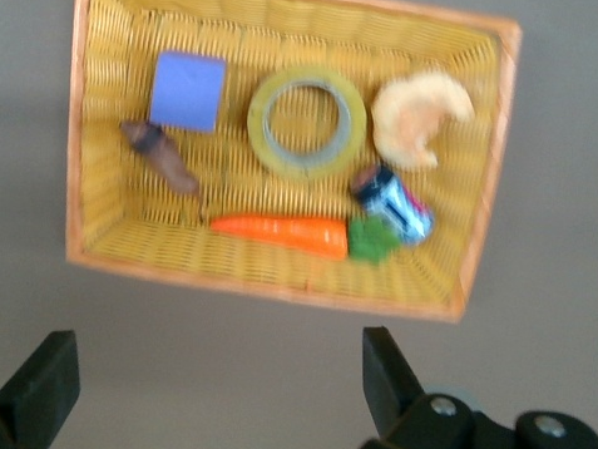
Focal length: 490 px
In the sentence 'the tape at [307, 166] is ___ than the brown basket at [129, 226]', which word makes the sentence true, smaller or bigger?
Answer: smaller
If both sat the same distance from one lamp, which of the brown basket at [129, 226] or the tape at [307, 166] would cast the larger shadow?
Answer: the brown basket
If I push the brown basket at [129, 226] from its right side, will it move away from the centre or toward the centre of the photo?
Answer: away from the centre
